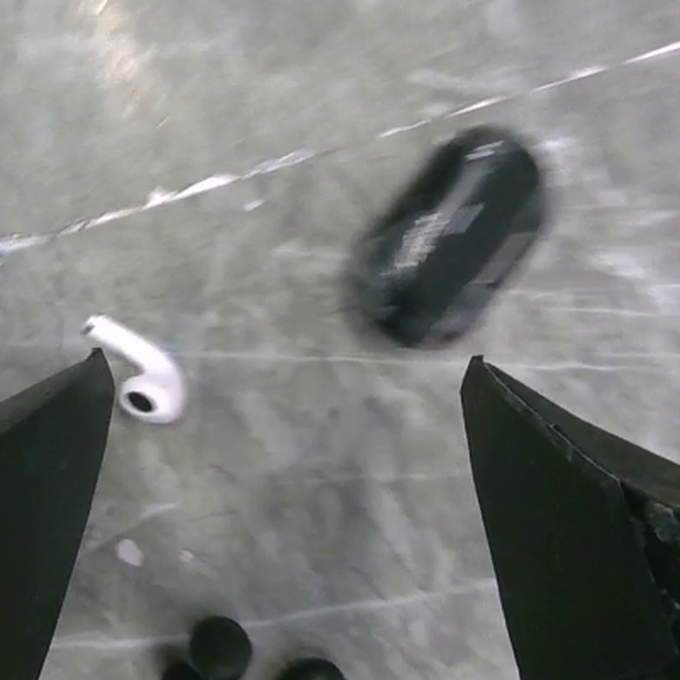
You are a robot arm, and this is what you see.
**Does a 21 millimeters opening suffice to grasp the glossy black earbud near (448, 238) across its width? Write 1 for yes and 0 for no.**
0

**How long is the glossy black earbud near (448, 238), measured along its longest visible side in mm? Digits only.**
64

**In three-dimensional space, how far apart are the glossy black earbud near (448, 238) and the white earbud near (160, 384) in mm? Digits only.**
83

